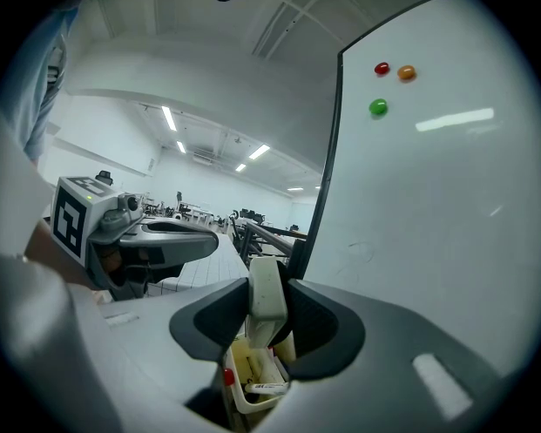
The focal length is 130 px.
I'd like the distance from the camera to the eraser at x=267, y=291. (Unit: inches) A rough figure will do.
About 4 in
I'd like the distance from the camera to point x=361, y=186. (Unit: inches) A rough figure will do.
About 6 in
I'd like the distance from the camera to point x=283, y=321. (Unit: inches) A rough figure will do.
About 3 in
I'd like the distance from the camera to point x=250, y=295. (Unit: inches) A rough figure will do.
About 4 in
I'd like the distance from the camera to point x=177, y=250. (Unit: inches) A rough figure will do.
About 4 in
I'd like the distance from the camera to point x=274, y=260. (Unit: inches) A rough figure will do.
About 4 in
